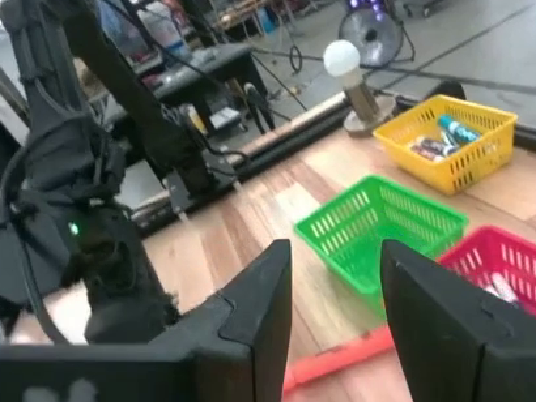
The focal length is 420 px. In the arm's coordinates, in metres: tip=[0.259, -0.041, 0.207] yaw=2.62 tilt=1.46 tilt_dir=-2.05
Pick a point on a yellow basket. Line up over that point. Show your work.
Yellow basket: at (449, 174)
Spot straight below the gripper: below the picture
Error right in the picture ≈ 0.094 m
Error up in the picture ≈ 0.326 m
Picture right, in the arm's axes = (cos(yaw), sin(yaw)) = (cos(2.62), sin(2.62)) = (-0.867, 0.498)
Picture up, in the arm's axes = (-sin(yaw), cos(yaw)) = (-0.498, -0.867)
Move = error right * picture right + error up * picture up = 0.094 * (-0.867, 0.498) + 0.326 * (-0.498, -0.867) = (-0.244, -0.236) m
Target = tip + move = (0.259, -0.041) + (-0.244, -0.236) = (0.015, -0.277) m
Length of the move = sqrt((-0.244)^2 + (-0.236)^2) = 0.339 m
Lined up to begin with (within 0.02 m)? 0.339 >= 0.02, so no
